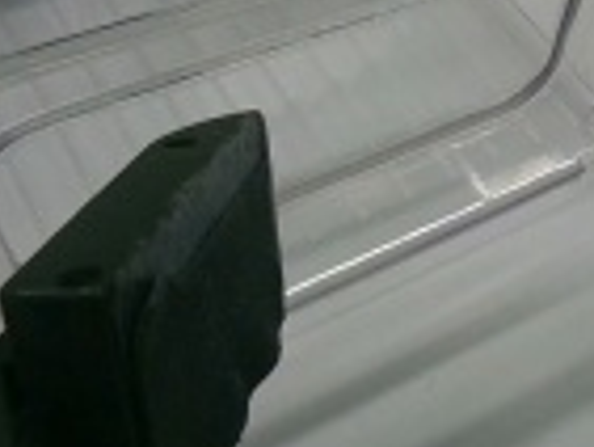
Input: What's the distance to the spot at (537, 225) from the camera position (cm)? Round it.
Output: 18
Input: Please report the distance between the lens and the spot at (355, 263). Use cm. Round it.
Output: 17
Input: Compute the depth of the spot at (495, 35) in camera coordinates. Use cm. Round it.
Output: 21
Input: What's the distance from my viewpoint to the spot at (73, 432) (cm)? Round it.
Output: 8
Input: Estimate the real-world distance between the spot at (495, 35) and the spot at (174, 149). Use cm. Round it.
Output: 13
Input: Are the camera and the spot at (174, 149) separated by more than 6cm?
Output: yes
